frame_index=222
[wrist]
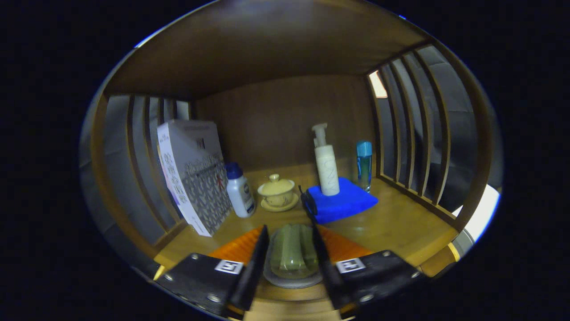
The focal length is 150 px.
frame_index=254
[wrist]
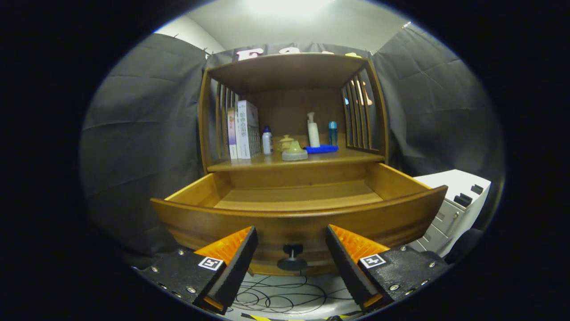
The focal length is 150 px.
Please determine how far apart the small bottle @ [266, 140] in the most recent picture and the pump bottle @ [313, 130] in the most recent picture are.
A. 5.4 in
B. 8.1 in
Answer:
B
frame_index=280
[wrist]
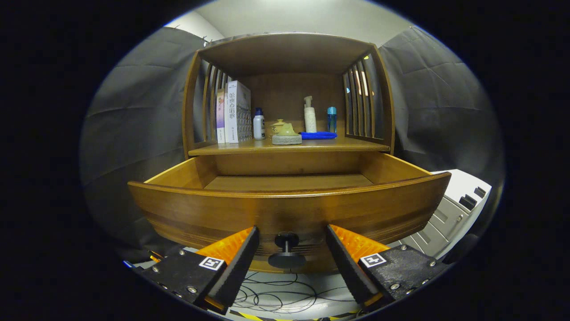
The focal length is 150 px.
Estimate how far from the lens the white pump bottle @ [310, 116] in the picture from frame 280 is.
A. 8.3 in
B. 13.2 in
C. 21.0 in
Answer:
C
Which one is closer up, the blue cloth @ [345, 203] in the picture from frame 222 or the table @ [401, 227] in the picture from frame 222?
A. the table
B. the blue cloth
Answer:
A
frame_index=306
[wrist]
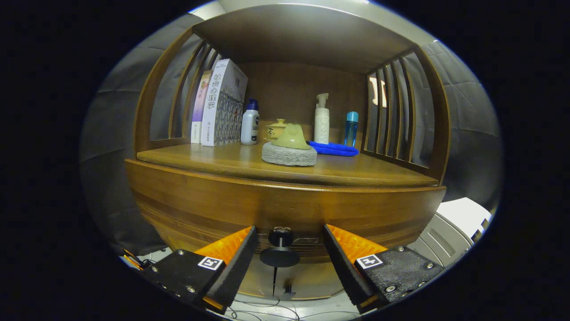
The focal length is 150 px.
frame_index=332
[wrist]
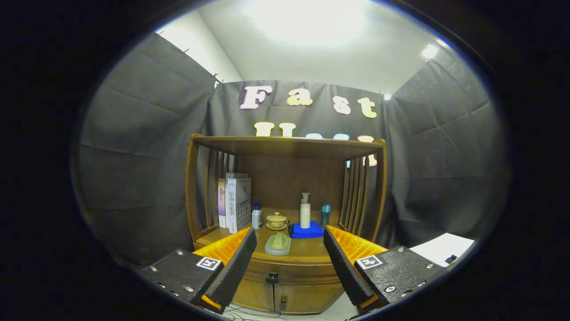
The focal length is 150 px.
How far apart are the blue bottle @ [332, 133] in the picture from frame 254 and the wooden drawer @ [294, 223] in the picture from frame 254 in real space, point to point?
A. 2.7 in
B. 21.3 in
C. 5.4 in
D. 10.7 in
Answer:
B
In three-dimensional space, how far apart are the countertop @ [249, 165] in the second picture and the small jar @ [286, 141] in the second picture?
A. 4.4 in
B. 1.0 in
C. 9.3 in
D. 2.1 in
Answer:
C
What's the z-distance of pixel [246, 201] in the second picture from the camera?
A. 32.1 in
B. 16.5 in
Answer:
B
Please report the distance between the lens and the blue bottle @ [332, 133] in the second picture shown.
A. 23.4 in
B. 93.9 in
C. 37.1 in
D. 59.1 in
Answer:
A
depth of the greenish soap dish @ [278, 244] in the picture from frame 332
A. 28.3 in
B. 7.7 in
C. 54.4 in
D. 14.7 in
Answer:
D
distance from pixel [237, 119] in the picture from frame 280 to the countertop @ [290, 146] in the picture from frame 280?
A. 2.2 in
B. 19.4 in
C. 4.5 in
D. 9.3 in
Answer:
D
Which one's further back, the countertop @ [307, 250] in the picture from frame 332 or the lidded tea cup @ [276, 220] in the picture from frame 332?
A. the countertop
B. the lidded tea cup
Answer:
B
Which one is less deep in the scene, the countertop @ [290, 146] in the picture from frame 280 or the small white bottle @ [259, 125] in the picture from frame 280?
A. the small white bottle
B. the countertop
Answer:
B
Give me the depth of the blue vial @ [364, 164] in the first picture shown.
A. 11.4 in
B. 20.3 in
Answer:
A
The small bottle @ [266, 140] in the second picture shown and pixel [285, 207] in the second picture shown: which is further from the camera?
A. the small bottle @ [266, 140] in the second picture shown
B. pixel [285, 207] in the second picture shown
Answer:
A
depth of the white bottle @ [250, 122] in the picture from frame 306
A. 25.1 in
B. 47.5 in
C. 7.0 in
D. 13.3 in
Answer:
D
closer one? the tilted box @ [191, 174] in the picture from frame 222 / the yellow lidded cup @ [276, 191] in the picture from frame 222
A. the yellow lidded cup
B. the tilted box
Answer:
B
